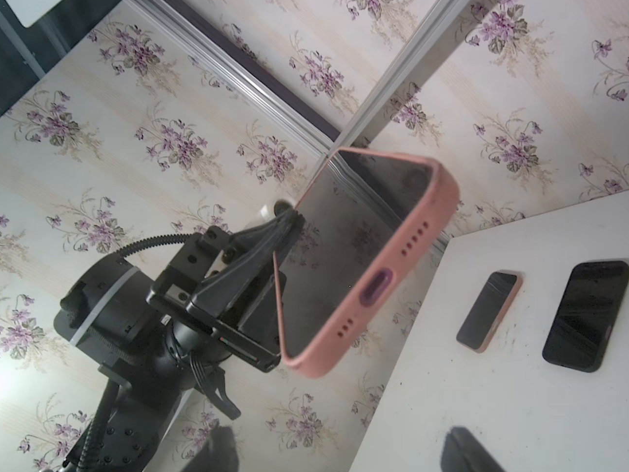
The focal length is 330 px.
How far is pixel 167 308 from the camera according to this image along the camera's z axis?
0.753 ft

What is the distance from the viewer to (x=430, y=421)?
558 mm

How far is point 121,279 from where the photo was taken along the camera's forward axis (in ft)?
0.92

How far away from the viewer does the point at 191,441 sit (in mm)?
670

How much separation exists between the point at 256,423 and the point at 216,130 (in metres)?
0.63

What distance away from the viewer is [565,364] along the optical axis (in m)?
0.40

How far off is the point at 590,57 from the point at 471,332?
429 millimetres

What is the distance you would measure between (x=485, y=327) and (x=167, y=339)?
516 millimetres

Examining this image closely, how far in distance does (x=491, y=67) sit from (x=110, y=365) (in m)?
0.63

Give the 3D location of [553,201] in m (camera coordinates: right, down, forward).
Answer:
(0.458, -0.061, 0.602)

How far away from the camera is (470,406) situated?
503mm

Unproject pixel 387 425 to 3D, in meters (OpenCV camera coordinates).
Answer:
(0.155, 0.371, 0.657)

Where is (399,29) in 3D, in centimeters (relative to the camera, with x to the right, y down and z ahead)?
(14.9, -33.0, 57.4)

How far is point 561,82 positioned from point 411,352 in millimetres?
548

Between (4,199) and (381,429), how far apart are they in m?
0.84

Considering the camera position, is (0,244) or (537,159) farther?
(0,244)

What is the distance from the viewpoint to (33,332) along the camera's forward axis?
2.067 feet

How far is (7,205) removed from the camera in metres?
0.66

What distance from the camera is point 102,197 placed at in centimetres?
70.7

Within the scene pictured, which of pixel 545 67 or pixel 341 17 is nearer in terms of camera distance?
pixel 545 67

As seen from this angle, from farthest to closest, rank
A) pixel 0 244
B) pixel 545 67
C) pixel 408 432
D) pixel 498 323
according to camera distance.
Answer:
pixel 0 244 > pixel 408 432 > pixel 498 323 > pixel 545 67

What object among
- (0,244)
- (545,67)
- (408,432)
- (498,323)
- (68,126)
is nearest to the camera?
(545,67)

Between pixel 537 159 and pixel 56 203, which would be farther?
pixel 56 203
